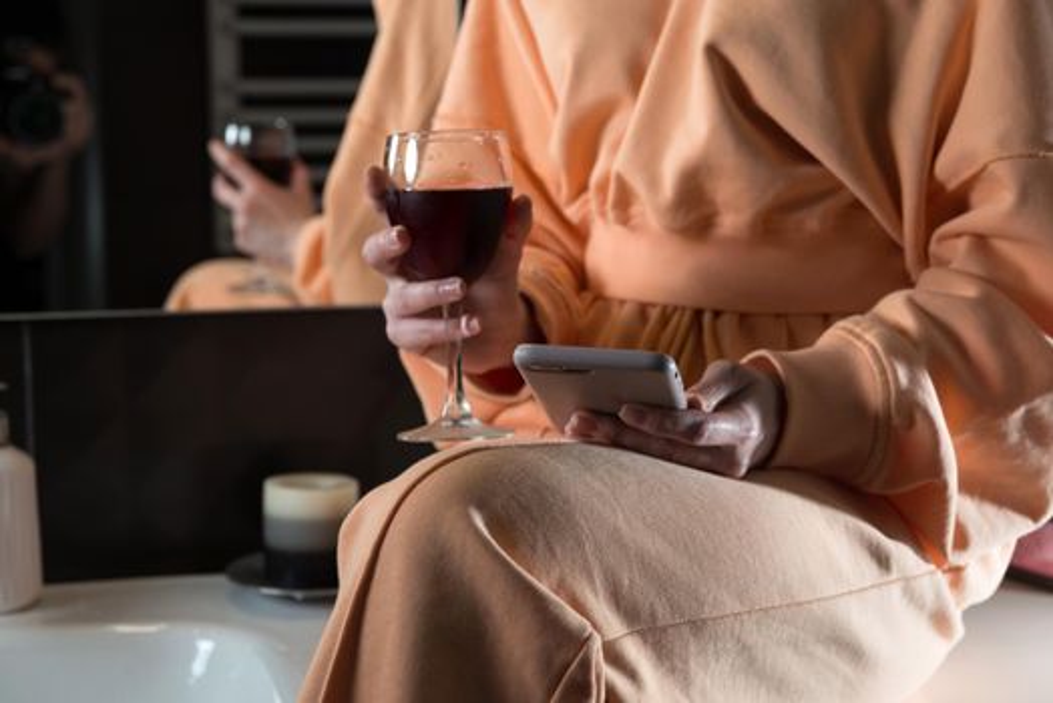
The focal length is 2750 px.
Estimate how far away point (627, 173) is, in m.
1.833
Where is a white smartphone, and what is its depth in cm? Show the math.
Position in the image: (597, 378)
Edges: (519, 372), (682, 384)
Apparent size = √((682 − 519)² + (384 − 372)²) = 163 px
Physical size ≈ 9.3 cm
Depth = focal length × physical size ÷ apparent size = 2750 × 9.3 ÷ 163 = 156.9 cm
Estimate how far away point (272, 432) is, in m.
2.113
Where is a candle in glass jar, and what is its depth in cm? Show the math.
Position in the image: (304, 527)
Edges: (290, 587), (318, 475)
Apparent size = √((318 − 290)² + (587 − 475)²) = 115 px
Physical size ≈ 8.3 cm
Depth = focal length × physical size ÷ apparent size = 2750 × 8.3 ÷ 115 = 198.5 cm
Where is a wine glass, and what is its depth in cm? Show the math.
Position in the image: (449, 236)
Edges: (449, 131), (453, 440)
Apparent size = √((453 − 449)² + (440 − 131)²) = 309 px
Physical size ≈ 19.0 cm
Depth = focal length × physical size ÷ apparent size = 2750 × 19.0 ÷ 309 = 169.1 cm
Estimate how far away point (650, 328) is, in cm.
186.1
